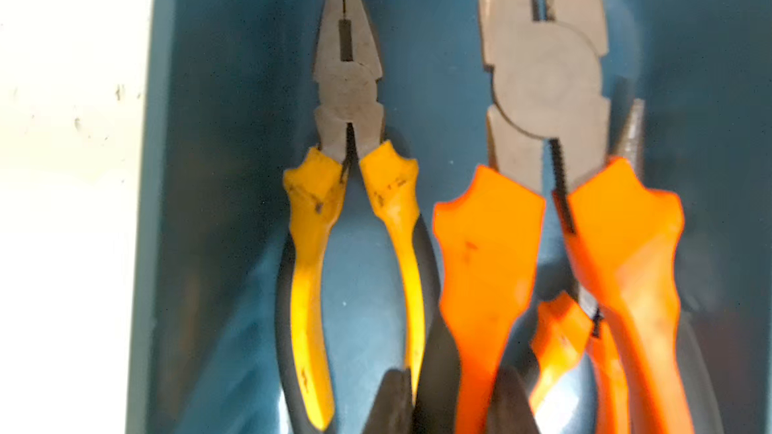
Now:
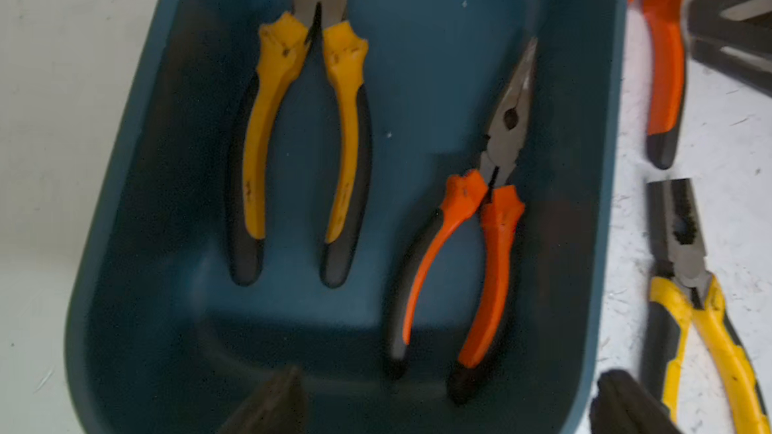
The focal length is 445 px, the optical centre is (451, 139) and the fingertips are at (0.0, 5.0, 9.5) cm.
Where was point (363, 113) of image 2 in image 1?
[423, 255]
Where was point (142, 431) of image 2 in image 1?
out of view
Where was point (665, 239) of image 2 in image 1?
out of view
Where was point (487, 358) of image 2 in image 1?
out of view
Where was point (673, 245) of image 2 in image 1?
out of view
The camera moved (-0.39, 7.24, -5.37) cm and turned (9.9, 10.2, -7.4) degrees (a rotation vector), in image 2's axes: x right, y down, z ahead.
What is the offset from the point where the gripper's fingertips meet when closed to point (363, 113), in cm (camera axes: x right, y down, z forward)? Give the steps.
In image 1: (423, 255)
Lens distortion: small
Without the rotation = (423, 255) rotated by (-9.9, -10.2, 7.4) degrees = (316, 337)
Disparity in y = 337 − 113 = 224 px
Pixels from centre = 337 − 139 = 198 px
Depth = (focal length × move down − pixels from centre × move ahead) ÷ disparity = (445 × 7.24 − 198 × (-5.37)) ÷ 224 = (3221.8 − (-1063.26)) ÷ 224 = 4285.06 ÷ 224 = 19.1 cm
Right of the camera = (x − centre x) × depth ÷ focal length = (363 − 451) × 19.1 ÷ 445 = -3.8 cm
Down from the camera = (y − centre y) × depth ÷ focal length = (113 − 139) × 19.1 ÷ 445 = -1.1 cm
From the fingertips = (right, down, depth) − fingertips = (-3.8, -1.1, 19.1) − (0.0, 5.0, 9.5) = (-3.8, -6.1, 9.6) cm
Would the fingertips close on that exact spot? no
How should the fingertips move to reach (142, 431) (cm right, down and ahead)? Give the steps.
In image 1: out of view, so can't triangulate
Depth ≈ 12.8 cm
Right of the camera ≈ -8.9 cm
Down from the camera ≈ 7.9 cm
From the fingertips = (right, down, depth) − fingertips = (-8.9, 7.9, 12.8) − (0.0, 5.0, 9.5) = (-8.9, 2.9, 3.3) cm
Would the fingertips close on that exact spot? no
